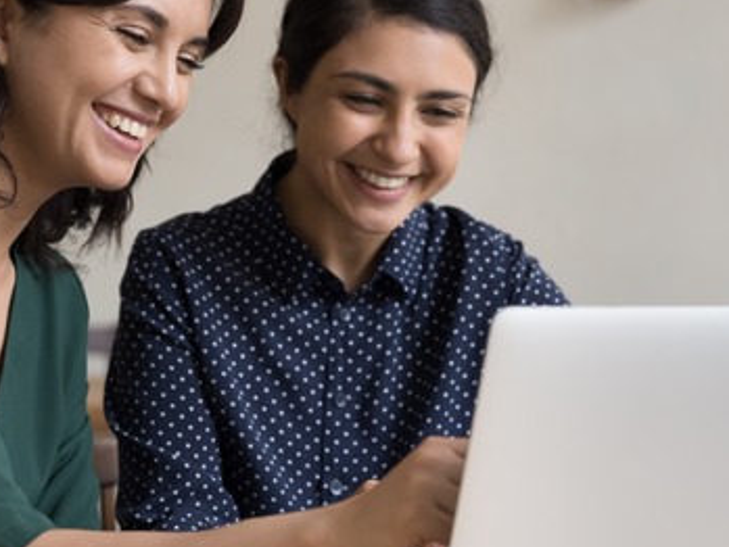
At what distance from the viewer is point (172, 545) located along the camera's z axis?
3.52 ft

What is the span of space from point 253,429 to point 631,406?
30.2 inches

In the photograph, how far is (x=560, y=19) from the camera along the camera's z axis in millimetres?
3967

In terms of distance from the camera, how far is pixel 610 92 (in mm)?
3934

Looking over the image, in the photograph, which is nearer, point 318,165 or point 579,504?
point 579,504

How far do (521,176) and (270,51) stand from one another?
663mm

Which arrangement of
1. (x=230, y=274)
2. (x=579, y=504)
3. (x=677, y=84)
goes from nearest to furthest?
(x=579, y=504) < (x=230, y=274) < (x=677, y=84)

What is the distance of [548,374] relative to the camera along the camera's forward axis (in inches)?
38.2

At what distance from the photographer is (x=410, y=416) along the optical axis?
5.96 feet

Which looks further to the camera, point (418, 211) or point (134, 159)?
point (418, 211)

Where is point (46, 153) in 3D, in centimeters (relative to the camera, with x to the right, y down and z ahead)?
(-26, -10, 146)

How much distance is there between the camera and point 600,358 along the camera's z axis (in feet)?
3.25

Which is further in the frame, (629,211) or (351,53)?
(629,211)

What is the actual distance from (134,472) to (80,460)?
0.11 m

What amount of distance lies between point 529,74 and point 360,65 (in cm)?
221

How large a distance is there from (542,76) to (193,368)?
2.38 meters

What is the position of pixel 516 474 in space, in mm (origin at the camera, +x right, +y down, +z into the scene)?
(83, 109, 986)

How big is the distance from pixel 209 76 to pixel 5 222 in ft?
9.06

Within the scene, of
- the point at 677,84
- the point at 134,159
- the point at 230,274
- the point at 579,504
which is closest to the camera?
the point at 579,504

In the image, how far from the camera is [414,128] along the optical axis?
71.9 inches

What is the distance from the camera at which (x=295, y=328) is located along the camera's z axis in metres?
1.80

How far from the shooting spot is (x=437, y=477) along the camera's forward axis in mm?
1015

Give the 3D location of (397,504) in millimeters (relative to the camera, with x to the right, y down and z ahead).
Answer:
(19, 131, 1030)
